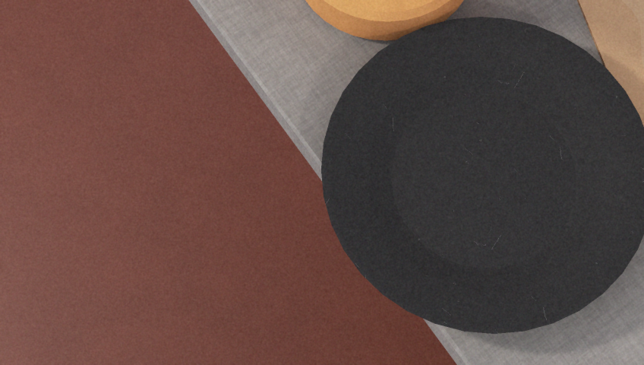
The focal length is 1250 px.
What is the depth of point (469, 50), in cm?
74.0
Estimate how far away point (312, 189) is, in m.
1.59
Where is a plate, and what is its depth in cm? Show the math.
Pixel: (486, 175)
Edge pixels: (482, 17), (482, 332)
Apparent span = 332 - 17 = 315 px
Real span ≈ 18.7 cm
Depth = focal length · real span / apparent span = 1250 · 18.7 / 315 = 74.2 cm
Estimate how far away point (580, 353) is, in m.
0.70
